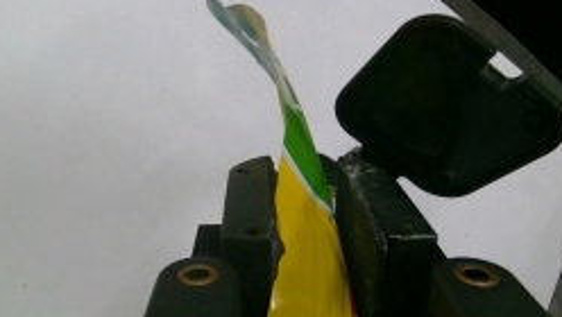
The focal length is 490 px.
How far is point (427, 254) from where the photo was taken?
0.265 feet

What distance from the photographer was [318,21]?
1.227 ft

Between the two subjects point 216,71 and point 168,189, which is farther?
point 216,71

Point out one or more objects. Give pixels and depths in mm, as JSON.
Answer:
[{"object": "yellow snack bag", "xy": [309, 304], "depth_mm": 89}]

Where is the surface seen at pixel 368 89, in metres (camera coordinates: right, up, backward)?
(0.036, 0.028, -0.207)

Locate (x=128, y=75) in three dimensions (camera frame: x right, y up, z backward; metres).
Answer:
(-0.093, 0.050, -0.298)

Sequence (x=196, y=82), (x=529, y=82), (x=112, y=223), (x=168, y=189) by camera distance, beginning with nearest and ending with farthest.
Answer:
(x=529, y=82), (x=112, y=223), (x=168, y=189), (x=196, y=82)

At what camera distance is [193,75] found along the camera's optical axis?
1.034ft

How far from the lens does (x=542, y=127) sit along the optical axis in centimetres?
18.4

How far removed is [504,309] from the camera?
66 millimetres

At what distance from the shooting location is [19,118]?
26.3cm

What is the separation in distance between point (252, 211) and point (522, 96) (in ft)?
0.431

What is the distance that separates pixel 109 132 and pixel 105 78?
0.116 ft

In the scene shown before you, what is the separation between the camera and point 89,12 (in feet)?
0.996

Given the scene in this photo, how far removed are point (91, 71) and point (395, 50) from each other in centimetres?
18.4

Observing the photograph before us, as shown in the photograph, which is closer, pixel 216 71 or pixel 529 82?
pixel 529 82

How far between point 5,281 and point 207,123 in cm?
14.3

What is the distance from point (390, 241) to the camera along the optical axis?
80 millimetres
